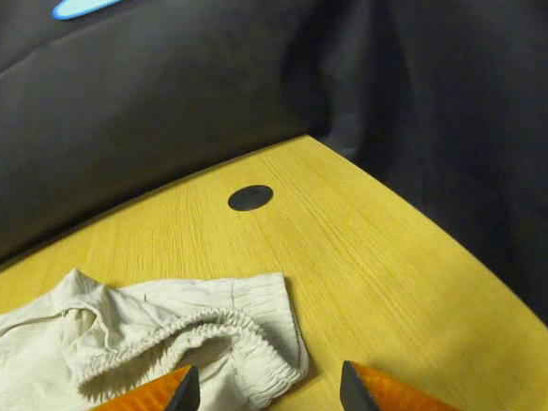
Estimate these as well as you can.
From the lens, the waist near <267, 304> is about twenty-two centimetres away.
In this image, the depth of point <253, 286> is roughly twenty-three centimetres.
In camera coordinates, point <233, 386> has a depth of fifteen centimetres.
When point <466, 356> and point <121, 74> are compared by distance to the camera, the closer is point <466, 356>.
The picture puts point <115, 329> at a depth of nineteen centimetres.
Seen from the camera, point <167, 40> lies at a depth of thirty-one centimetres.
